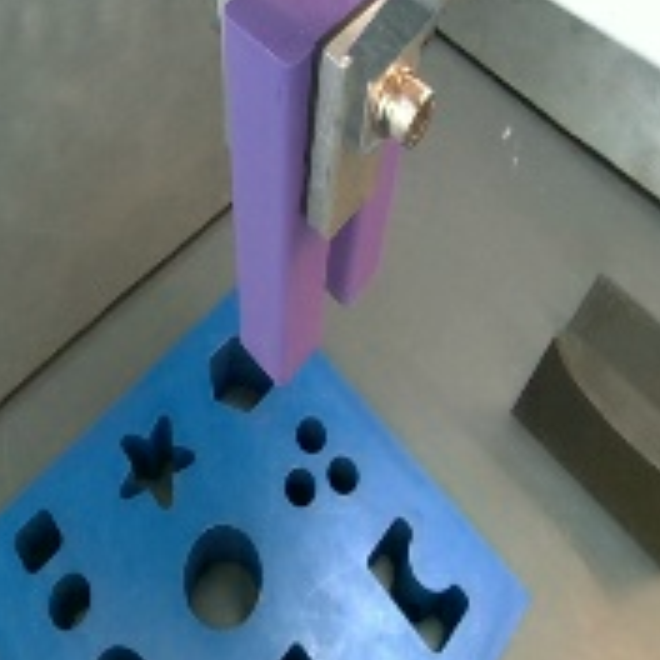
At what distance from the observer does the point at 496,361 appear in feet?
1.541

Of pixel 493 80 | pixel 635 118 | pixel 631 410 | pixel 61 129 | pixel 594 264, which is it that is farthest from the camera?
pixel 493 80

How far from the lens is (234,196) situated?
0.503ft

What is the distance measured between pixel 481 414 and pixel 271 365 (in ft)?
0.949

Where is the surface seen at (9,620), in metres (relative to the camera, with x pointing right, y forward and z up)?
(-0.170, 0.300, -0.116)

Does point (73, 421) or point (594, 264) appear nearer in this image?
point (73, 421)

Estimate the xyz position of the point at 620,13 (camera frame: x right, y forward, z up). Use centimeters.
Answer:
(3.3, 7.0, 2.8)

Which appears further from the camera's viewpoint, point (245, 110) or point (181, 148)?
point (181, 148)

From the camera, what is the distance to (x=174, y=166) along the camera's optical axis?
465mm

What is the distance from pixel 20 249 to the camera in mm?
391

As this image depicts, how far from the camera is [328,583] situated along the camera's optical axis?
1.087 ft

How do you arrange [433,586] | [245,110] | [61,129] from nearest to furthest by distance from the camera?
1. [245,110]
2. [433,586]
3. [61,129]

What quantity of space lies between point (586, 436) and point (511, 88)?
0.312 metres

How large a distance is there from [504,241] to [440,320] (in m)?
0.093

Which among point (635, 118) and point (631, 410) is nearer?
point (631, 410)

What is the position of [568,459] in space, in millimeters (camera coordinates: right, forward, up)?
(163, 431, -66)

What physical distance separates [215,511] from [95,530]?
0.068 metres

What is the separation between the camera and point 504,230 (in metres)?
0.530

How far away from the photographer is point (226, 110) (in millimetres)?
135

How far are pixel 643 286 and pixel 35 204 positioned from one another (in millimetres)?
487

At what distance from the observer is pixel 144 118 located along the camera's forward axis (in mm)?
441

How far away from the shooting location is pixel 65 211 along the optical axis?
1.343ft

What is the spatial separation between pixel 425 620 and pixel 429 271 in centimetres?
21.4
